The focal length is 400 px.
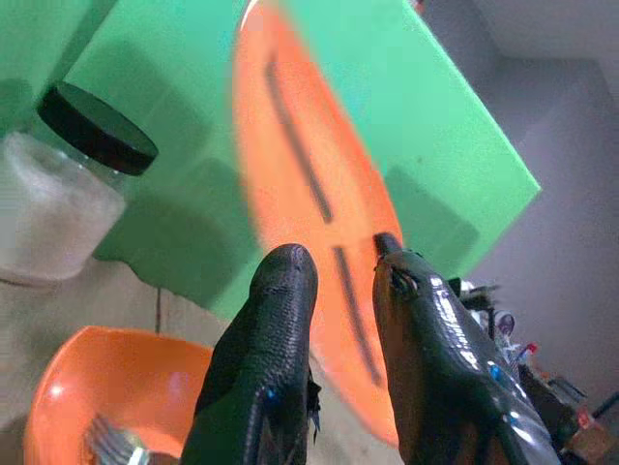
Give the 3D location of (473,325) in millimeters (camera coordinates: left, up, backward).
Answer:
(-28, -16, -67)

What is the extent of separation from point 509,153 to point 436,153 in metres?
0.13

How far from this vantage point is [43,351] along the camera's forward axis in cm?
30.0

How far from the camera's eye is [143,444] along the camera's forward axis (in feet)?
0.93

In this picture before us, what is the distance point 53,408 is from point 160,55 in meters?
0.33

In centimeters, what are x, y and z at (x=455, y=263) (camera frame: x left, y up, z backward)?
(-23.7, -5.0, -65.8)

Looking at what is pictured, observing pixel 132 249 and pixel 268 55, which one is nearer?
pixel 268 55

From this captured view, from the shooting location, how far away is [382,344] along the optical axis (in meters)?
0.09

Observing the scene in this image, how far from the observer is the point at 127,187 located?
0.36m

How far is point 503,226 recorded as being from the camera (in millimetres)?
654

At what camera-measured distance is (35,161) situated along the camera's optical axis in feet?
1.01

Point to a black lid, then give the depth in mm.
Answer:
(99, 128), 308 mm

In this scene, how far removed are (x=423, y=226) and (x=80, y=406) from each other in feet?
1.60

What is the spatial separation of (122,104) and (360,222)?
30.3 cm

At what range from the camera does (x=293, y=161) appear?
0.21 m

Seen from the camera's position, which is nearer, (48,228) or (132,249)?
(48,228)

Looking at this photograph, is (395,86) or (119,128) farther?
(395,86)

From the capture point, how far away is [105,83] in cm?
38.9
